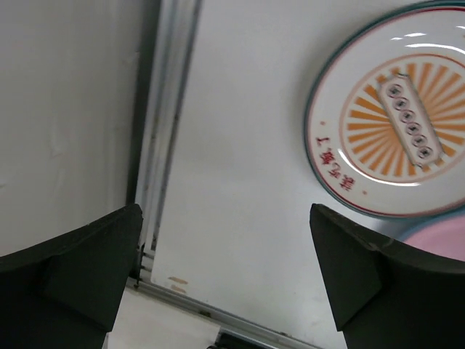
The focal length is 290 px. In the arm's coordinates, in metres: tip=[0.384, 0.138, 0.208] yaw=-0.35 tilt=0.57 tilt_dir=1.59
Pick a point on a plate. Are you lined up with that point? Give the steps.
Plate: at (385, 115)
Going straight down, the gripper lands at: (266, 135)
Error right in the picture ≈ 0.119 m
Error up in the picture ≈ 0.024 m
Picture right, in the arm's axes = (cos(yaw), sin(yaw)) = (cos(-0.35), sin(-0.35)) = (0.939, -0.343)
Picture up, in the arm's axes = (-sin(yaw), cos(yaw)) = (0.343, 0.939)
Move = error right × picture right + error up × picture up = 0.119 × (0.939, -0.343) + 0.024 × (0.343, 0.939) = (0.120, -0.018) m
New position = tip + move = (0.384, 0.138) + (0.120, -0.018) = (0.504, 0.120) m
Distance to move = √(0.120² + (-0.018)²) = 0.121 m
Lined up (within 0.02 m)? 0.121 ≥ 0.02, so no
